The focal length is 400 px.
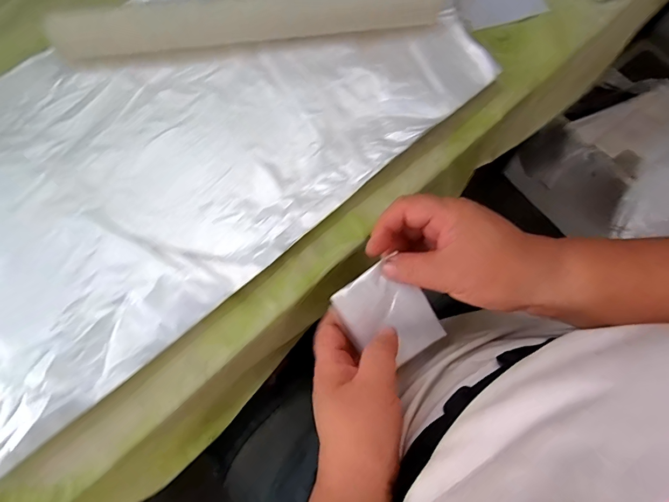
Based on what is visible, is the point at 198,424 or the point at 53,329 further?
the point at 198,424

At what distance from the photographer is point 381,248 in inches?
11.85

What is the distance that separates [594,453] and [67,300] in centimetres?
36.1

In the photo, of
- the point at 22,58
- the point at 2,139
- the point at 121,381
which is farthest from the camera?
the point at 22,58

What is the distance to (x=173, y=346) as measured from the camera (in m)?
0.320

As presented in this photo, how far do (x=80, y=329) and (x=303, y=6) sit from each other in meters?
0.356

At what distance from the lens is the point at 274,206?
1.146 feet

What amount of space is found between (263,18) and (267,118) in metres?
0.101

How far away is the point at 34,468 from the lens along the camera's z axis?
0.292 meters

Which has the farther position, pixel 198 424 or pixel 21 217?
pixel 198 424

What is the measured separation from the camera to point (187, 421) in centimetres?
39.5

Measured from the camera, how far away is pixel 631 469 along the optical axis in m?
0.168

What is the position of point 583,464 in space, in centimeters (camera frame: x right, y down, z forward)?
(11.1, 9.5, 17.7)

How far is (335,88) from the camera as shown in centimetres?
38.5

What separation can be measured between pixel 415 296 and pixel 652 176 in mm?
777

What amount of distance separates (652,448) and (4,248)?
44.5cm

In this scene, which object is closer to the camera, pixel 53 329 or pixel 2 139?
pixel 53 329

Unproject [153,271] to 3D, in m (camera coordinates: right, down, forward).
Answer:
(-0.149, 0.017, 0.326)

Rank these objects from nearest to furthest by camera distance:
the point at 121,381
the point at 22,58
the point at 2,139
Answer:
the point at 121,381 → the point at 2,139 → the point at 22,58

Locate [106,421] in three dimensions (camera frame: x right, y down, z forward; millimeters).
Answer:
(-176, 132, 306)

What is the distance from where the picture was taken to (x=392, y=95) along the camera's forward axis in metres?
0.385

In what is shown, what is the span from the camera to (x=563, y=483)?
0.572ft

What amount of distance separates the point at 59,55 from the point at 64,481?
1.204ft
